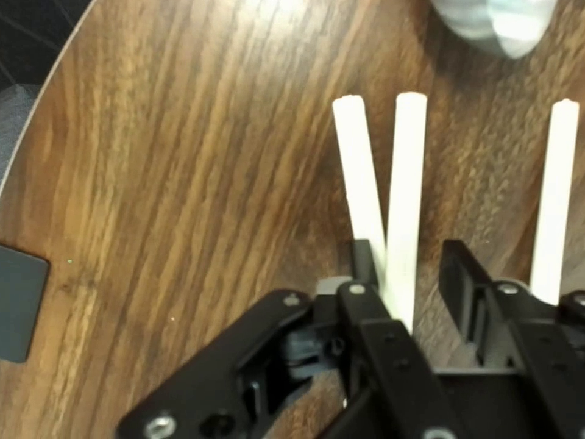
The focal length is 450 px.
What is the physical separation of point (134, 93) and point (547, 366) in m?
0.150

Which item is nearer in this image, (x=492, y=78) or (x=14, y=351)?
(x=492, y=78)

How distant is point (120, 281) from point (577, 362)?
0.522 feet

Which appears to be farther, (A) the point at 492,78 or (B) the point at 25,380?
(B) the point at 25,380

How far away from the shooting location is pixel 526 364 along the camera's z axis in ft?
0.283

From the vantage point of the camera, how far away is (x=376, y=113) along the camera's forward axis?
16.0 cm

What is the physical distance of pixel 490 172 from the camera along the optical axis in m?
0.165

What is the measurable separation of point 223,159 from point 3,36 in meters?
1.240

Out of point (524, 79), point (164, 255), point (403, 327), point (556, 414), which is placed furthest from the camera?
point (164, 255)

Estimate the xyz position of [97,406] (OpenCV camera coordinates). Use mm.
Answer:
(-84, 82, 202)

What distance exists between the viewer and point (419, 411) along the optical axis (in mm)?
72

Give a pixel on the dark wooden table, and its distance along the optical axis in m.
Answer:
(176,152), 0.168 m

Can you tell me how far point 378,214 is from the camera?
16.8cm

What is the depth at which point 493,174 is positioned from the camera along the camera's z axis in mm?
165

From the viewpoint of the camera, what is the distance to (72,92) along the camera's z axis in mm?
163

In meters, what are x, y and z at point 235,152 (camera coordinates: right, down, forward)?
(-0.021, -0.025, 0.167)

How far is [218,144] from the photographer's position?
166 millimetres

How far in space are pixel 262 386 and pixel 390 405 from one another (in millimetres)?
36
